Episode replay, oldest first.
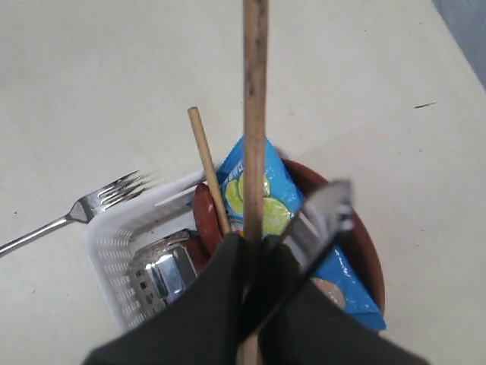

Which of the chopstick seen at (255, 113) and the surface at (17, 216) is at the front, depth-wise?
The chopstick seen at (255, 113).
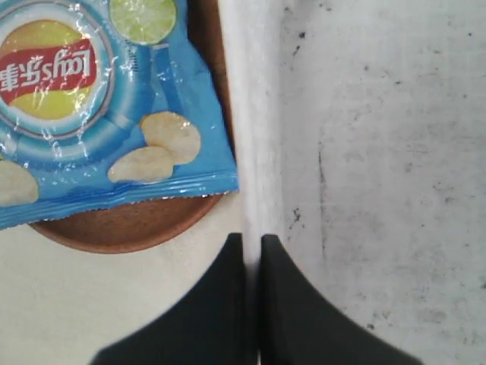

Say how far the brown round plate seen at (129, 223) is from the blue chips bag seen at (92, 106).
Approximately 2.3 in.
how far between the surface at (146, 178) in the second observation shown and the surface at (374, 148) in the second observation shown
Approximately 3.8 in.
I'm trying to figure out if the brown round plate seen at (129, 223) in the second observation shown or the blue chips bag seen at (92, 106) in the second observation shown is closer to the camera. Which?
The blue chips bag.
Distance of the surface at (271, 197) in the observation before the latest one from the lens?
Approximately 8.7 in.
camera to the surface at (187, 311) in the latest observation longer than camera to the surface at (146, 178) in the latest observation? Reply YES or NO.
NO.
